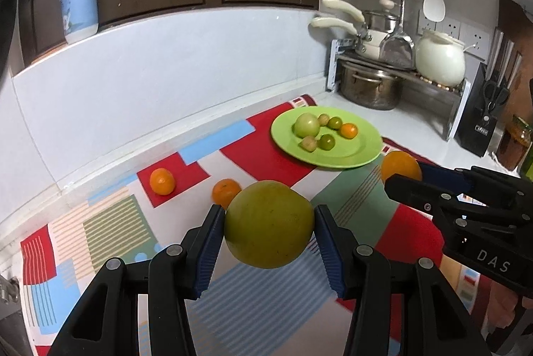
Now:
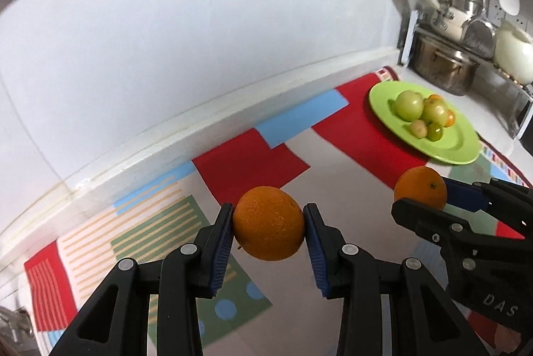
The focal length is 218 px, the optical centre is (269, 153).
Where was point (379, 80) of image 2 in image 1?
[292, 107]
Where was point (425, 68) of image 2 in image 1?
[348, 91]
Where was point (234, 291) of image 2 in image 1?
[149, 248]
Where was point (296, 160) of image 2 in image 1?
[203, 174]
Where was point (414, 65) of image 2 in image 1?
[341, 89]
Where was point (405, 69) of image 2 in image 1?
[331, 94]
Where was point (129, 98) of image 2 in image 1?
[98, 131]
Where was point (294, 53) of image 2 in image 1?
[208, 96]
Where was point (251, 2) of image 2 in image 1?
[169, 65]
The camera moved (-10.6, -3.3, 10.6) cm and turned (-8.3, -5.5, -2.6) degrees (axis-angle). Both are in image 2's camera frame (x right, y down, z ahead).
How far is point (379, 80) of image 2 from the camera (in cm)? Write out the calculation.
Same point in image 1: (292, 107)
Lens distortion: too large to triangulate
Depth by eye ≈ 36.5 cm
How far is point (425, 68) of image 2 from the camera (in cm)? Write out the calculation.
Same point in image 1: (348, 91)
Lens distortion: too large to triangulate
Depth by eye ≈ 41.7 cm
